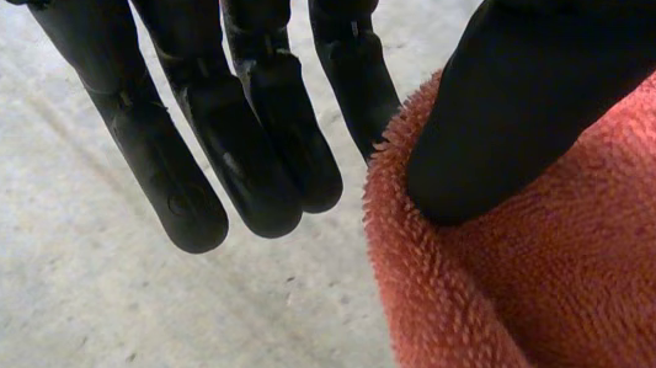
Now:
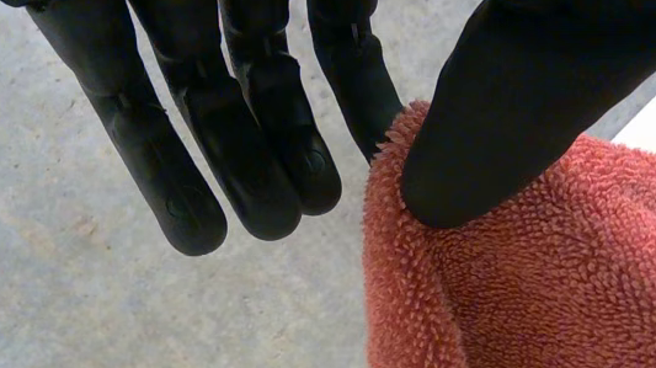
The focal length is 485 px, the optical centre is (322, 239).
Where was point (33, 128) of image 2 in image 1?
out of view
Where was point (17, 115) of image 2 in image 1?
[26, 360]
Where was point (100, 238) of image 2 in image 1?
out of view
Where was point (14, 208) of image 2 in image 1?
out of view
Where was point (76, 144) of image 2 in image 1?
out of view
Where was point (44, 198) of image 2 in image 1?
out of view
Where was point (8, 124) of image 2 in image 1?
out of view
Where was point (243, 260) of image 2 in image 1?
out of view
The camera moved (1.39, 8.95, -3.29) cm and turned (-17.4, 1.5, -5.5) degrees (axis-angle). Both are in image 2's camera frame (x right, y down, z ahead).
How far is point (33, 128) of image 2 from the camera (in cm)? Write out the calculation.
Match in image 1: out of view, so can't triangulate
Depth ≈ 59.6 cm
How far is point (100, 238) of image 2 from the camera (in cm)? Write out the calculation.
Match in image 1: out of view, so can't triangulate
Depth ≈ 61.0 cm
